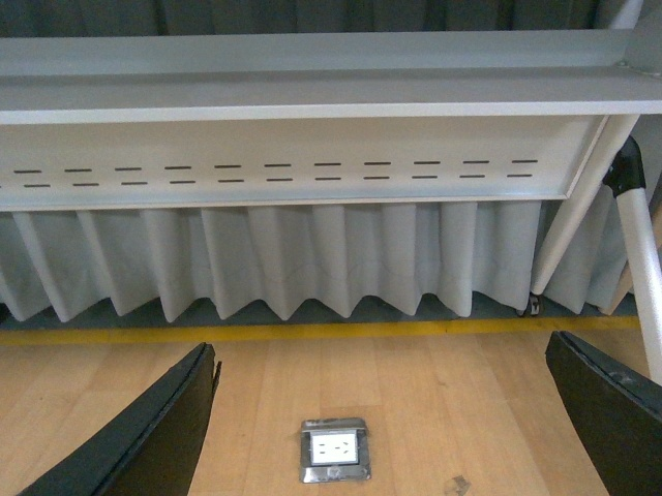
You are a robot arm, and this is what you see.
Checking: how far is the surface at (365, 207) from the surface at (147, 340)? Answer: 58 centimetres
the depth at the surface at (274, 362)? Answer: 87 centimetres
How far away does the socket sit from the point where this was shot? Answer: 67 centimetres
